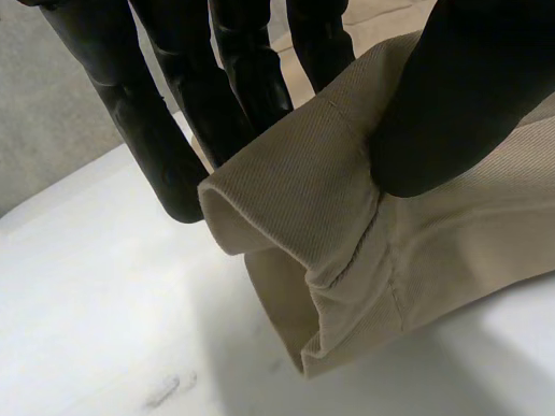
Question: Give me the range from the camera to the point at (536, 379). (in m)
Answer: 0.119m

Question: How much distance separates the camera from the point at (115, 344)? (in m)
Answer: 0.230m

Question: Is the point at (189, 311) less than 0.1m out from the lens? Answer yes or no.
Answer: No

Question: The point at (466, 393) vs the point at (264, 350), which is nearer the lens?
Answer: The point at (466, 393)

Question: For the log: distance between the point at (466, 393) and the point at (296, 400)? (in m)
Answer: 0.059m

